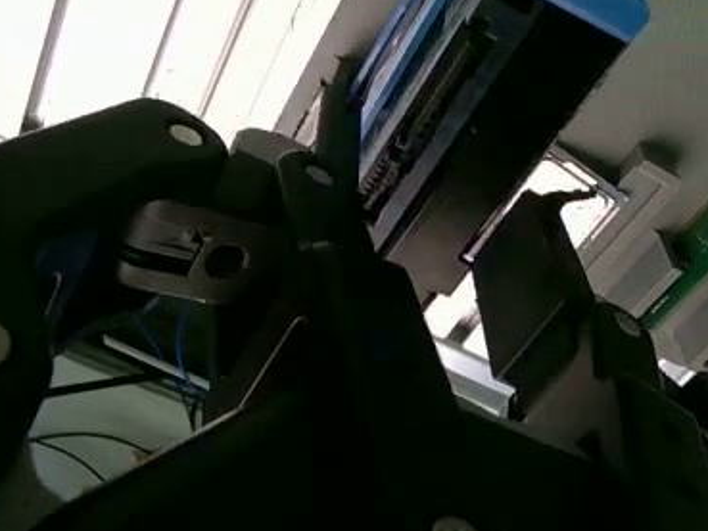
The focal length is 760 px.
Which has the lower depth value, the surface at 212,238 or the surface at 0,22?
the surface at 212,238

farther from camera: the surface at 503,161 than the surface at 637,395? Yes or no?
yes

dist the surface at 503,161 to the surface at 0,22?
0.236 m

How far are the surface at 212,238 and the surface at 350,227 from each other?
0.019 m

